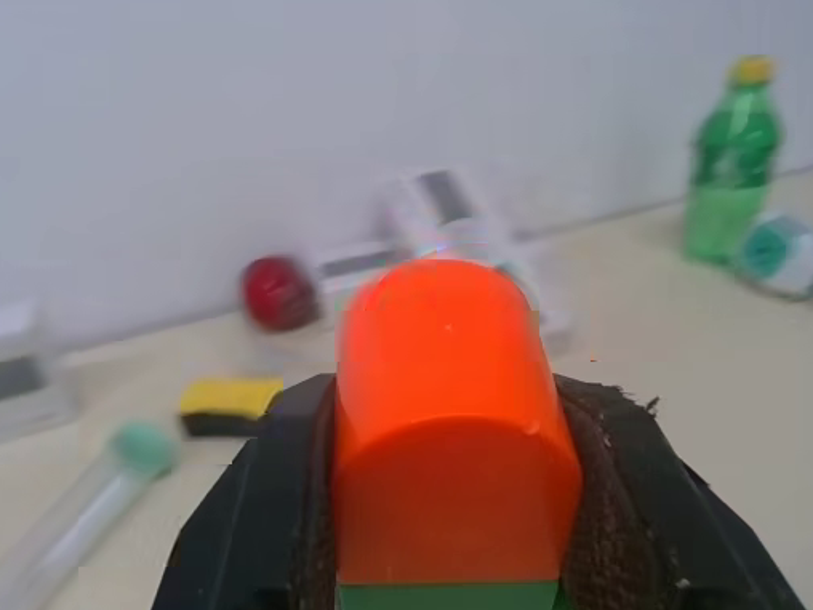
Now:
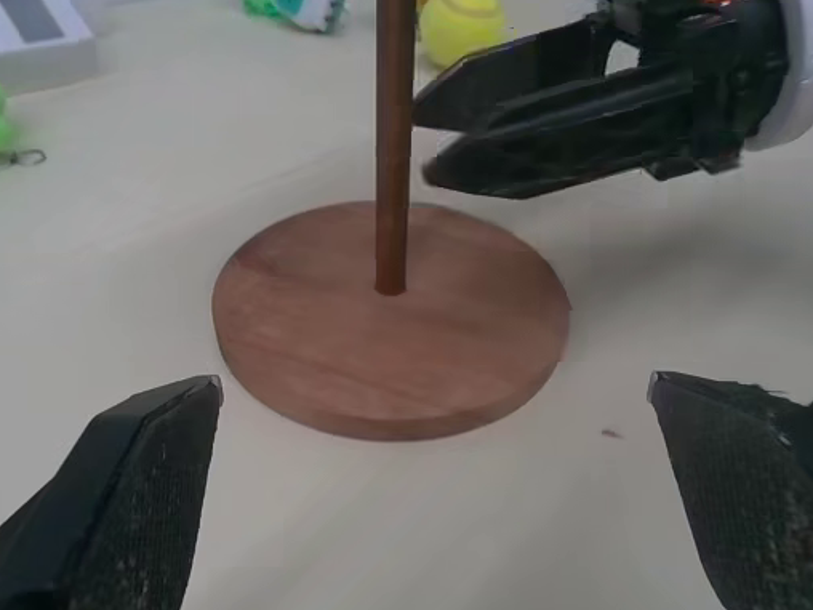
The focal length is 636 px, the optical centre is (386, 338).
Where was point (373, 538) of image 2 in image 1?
out of view
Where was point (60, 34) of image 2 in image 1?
[544, 319]
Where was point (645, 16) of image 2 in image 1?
out of view
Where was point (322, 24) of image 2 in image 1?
[802, 291]
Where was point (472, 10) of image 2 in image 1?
out of view
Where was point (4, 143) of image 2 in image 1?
hidden
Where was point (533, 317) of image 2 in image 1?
out of view
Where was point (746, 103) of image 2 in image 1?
out of view
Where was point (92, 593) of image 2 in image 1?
on the gripper
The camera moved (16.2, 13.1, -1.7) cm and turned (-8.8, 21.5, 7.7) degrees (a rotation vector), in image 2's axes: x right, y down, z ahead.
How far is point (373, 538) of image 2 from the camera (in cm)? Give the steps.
Match in image 1: out of view, so can't triangulate
Estimated depth ≈ 18.1 cm
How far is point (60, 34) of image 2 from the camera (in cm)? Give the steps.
Match in image 1: (544, 319)
Lens distortion: small
Corrected for the turn = (544, 319) rotated by (8.8, -21.5, -7.7) degrees = (292, 216)
Disparity in x = 292 - 60 = 232 px
Pixels from centre = 292 - 386 = -94 px
Depth = (focal length · move right - pixels from centre · move ahead) / disparity = (636 · 16.2 - (-94) · (-1.7)) / 232 = (10303.2 - 159.8) / 232 = 10143.4 / 232 = 43.7 cm
